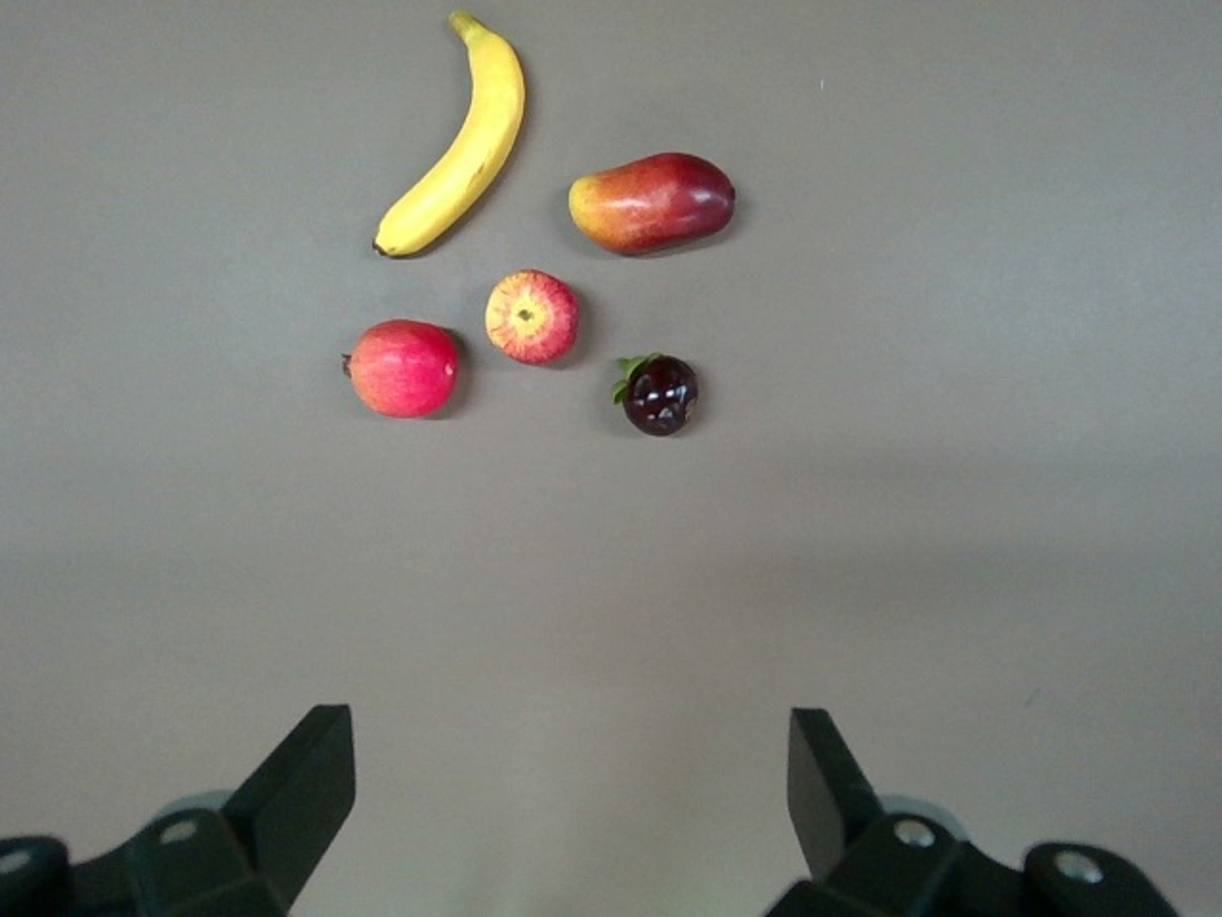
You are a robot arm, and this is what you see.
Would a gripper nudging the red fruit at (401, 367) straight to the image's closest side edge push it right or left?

Left

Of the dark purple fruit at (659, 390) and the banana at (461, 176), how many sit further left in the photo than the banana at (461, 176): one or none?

None

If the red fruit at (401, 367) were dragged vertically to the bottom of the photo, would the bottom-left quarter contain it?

Yes

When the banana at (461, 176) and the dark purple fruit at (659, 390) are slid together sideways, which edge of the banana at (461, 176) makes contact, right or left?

Right

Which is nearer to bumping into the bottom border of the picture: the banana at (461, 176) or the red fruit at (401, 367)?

The red fruit

